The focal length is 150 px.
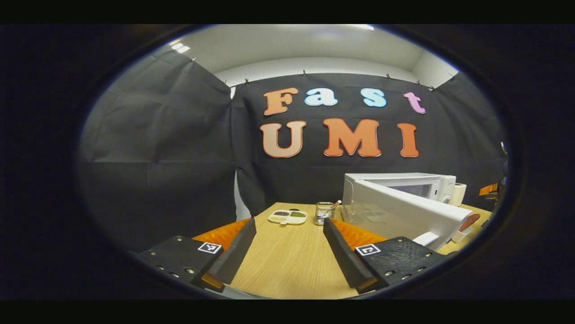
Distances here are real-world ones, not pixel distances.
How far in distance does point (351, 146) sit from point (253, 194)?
0.83m

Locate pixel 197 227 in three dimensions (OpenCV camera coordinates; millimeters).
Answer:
(-557, 438, 690)

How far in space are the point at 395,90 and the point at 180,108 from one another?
60.87 inches

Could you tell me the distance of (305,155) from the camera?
951mm

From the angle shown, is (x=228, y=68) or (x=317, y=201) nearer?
(x=317, y=201)

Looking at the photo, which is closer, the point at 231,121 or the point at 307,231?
the point at 307,231

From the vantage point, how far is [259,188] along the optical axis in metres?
1.12

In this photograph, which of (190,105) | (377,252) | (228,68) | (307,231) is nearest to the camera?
(377,252)

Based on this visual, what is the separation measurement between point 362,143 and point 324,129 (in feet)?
0.92

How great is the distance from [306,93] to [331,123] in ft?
1.08

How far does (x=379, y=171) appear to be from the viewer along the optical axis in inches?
32.36

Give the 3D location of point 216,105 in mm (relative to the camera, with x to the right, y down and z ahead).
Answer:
(-561, -535, 945)

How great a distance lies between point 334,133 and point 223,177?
2.830 ft

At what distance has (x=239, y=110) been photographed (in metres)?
1.10

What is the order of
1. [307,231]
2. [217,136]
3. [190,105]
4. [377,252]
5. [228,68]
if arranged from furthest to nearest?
[228,68] > [217,136] > [190,105] > [307,231] > [377,252]

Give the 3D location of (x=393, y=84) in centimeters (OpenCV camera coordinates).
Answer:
(87.9, -75.9, 75.2)

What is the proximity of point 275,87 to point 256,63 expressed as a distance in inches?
26.70

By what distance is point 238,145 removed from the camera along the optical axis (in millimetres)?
1101

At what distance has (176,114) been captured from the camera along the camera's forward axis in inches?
23.96

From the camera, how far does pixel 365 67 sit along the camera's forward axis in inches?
37.79

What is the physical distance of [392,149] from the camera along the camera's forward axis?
2.580 feet

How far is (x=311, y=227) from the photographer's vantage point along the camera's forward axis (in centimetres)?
56.4

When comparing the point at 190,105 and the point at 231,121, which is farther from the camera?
the point at 231,121
